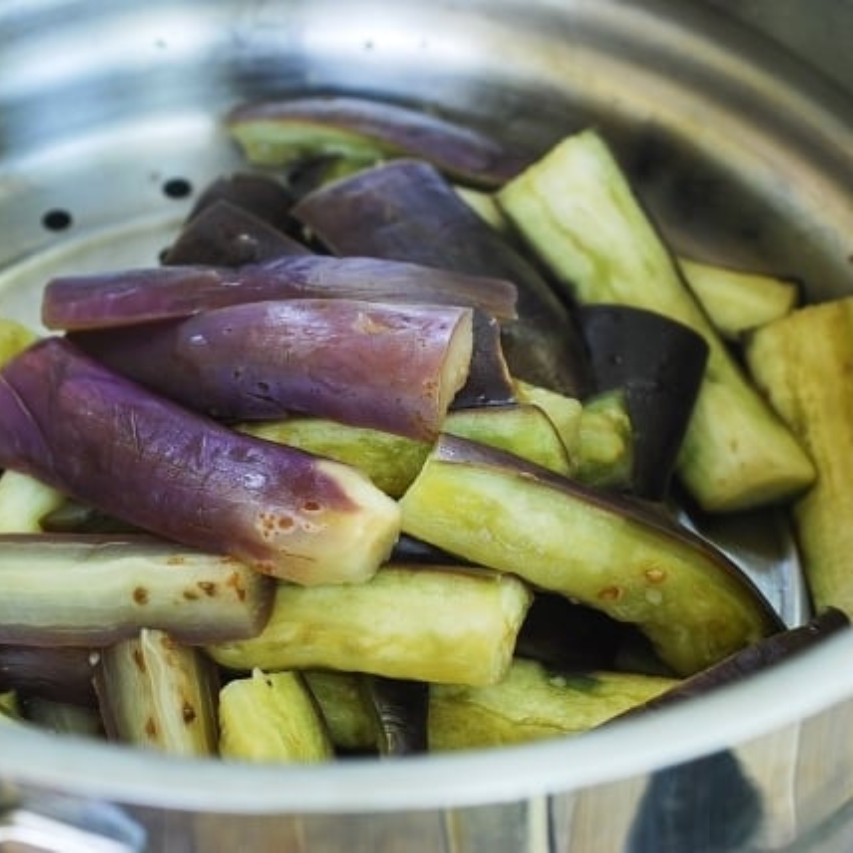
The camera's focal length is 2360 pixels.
Lengthwise, the eggplant at pixel [258, 287] comes in at around 8.0 centimeters.
Along the camera's viewing axis, the eggplant at pixel [258, 287] is 40.4 centimeters out.
